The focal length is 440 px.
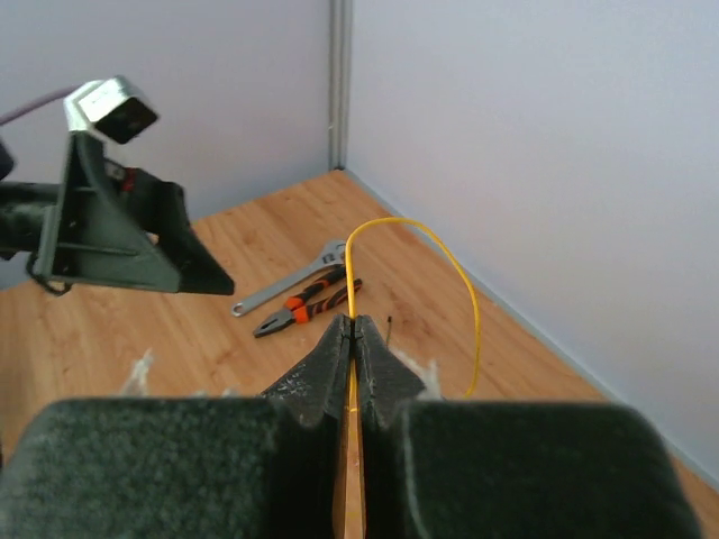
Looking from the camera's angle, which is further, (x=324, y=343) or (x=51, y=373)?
(x=51, y=373)

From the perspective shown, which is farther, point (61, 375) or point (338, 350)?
point (61, 375)

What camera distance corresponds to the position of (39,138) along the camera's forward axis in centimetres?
65.8

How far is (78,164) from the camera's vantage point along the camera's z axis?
28.7 centimetres

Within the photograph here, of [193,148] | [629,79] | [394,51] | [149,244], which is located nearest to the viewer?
[149,244]

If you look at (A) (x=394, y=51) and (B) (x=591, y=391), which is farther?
(A) (x=394, y=51)

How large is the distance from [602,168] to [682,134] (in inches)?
3.63

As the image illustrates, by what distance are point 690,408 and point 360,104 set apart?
74.7cm

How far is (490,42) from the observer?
59.0 cm

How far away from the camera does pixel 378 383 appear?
88mm

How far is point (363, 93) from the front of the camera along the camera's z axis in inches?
34.26

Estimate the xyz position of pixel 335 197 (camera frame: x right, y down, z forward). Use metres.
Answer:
(-0.045, -0.148, 0.934)

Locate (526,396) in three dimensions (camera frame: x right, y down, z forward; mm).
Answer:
(243, 187, 622)

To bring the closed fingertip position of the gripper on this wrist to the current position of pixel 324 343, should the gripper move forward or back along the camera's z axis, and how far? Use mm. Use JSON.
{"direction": "back", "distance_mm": 33}

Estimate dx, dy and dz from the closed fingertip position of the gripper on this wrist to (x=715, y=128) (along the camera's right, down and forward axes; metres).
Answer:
(0.357, -0.155, 0.274)

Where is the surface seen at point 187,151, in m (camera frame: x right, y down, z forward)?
(-0.315, -0.215, 0.808)

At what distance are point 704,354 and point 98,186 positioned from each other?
2.121 ft

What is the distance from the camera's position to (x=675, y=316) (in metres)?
0.525

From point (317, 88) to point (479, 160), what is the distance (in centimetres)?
39.7

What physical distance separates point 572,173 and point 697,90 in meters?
0.159

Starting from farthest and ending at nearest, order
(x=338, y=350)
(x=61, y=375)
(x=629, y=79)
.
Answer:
1. (x=61, y=375)
2. (x=629, y=79)
3. (x=338, y=350)

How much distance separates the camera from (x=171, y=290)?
0.942 ft

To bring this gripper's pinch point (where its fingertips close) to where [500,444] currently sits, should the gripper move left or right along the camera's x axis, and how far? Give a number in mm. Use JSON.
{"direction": "right", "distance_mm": 17}

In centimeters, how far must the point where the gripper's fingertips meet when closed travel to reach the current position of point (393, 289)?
61.0

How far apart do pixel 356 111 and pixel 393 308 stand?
43.9cm

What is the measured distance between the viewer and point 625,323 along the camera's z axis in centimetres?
58.5

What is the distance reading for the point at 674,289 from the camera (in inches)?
20.18
